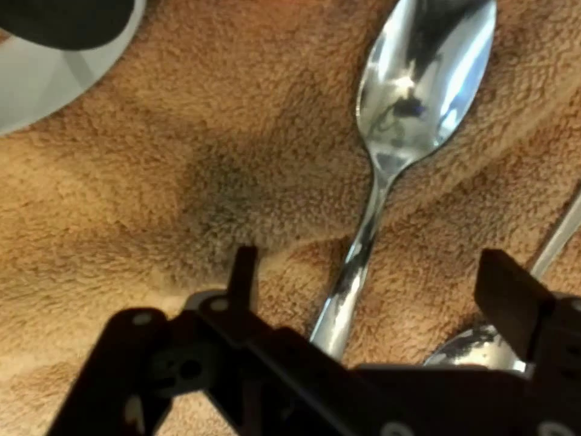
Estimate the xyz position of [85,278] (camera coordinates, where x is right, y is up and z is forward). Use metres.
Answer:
(-0.075, -0.022, 0.161)

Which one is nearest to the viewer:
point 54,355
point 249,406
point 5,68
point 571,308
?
point 249,406

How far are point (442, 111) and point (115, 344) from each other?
0.407 feet

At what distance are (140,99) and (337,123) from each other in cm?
7.2

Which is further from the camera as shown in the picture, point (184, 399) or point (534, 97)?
point (184, 399)

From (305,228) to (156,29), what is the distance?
0.286 feet

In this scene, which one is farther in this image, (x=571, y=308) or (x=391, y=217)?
(x=391, y=217)

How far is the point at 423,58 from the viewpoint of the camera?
0.486 ft

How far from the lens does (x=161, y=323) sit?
0.356 ft

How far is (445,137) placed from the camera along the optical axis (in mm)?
156

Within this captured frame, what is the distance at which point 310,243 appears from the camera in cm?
16.8

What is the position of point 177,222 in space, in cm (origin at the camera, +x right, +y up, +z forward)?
(-4.2, -0.2, 16.5)

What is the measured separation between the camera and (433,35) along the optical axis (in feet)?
0.48

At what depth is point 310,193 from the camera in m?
0.16

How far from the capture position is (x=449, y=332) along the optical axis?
179 mm

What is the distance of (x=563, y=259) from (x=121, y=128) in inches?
6.96

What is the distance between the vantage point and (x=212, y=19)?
0.505 ft
